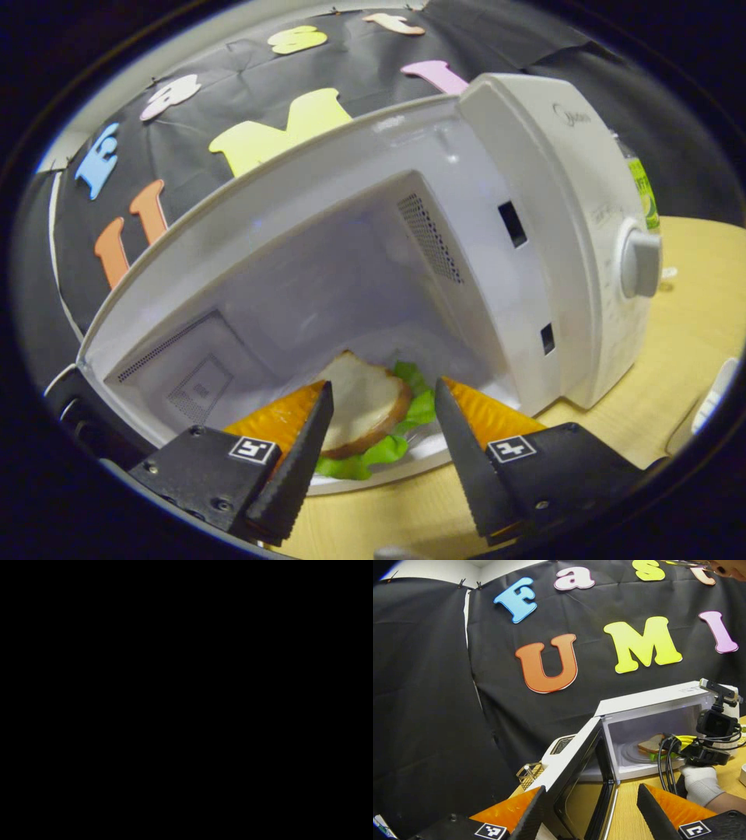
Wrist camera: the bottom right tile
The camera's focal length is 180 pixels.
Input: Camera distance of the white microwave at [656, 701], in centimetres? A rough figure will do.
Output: around 41 centimetres
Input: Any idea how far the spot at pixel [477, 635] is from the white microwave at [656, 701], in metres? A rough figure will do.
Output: around 1.03 metres
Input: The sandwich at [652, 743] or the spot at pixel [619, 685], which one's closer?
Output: the sandwich at [652, 743]
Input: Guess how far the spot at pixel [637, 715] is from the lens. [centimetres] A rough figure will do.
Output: around 41 centimetres
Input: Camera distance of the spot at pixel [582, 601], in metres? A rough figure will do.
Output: around 0.82 metres
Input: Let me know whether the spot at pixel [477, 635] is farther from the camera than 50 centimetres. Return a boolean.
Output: true
